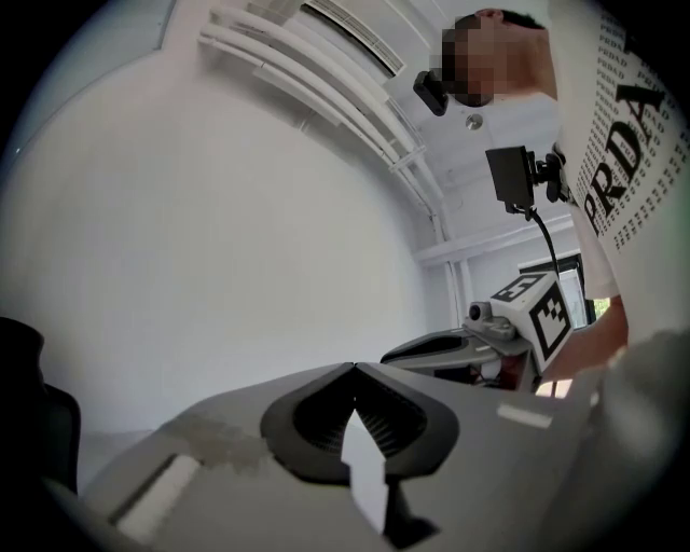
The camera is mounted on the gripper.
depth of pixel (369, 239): 132.4 centimetres
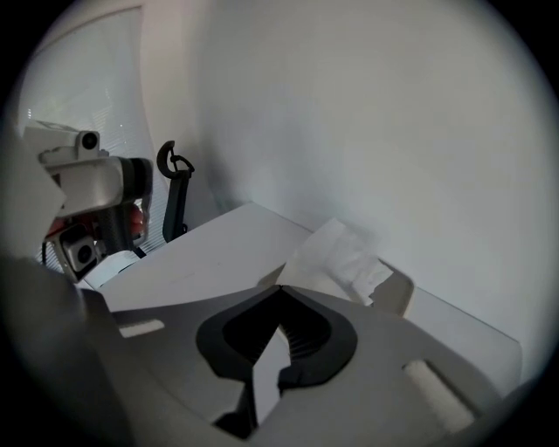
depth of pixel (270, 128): 23.9 centimetres
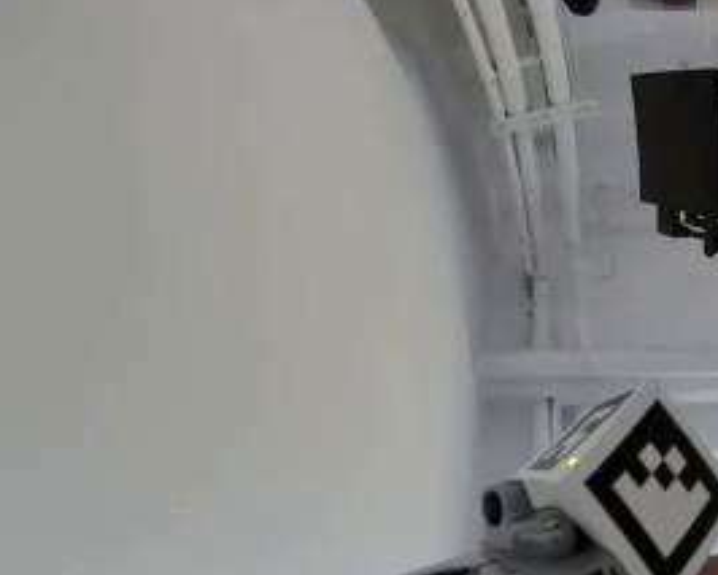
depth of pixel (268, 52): 72.7 centimetres
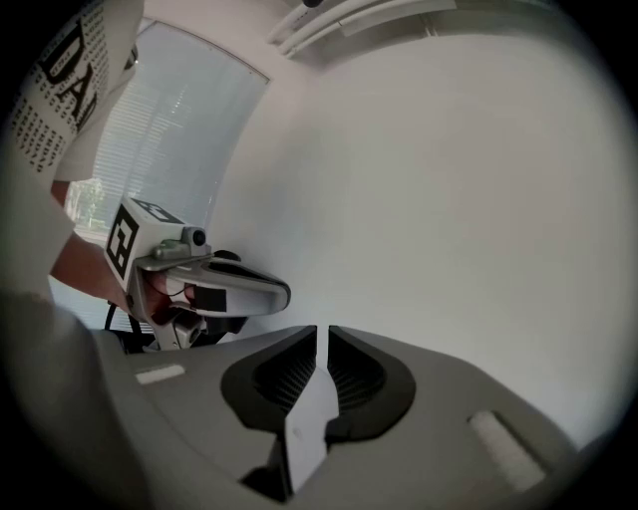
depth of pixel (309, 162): 67.3 centimetres
